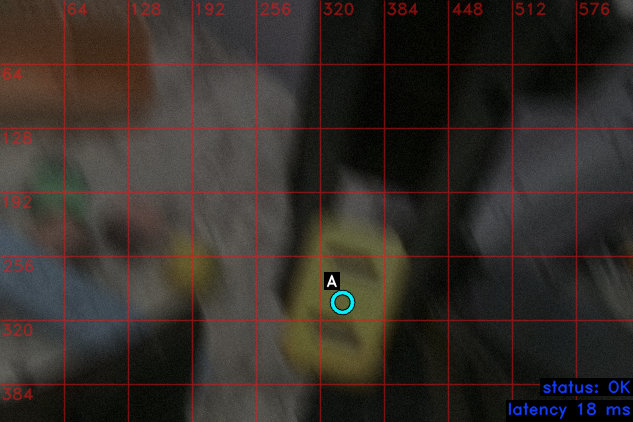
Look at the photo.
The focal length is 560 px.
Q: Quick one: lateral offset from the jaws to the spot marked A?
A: That's 0.8 cm to the right.
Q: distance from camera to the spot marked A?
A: I'd estimate 14.1 cm.
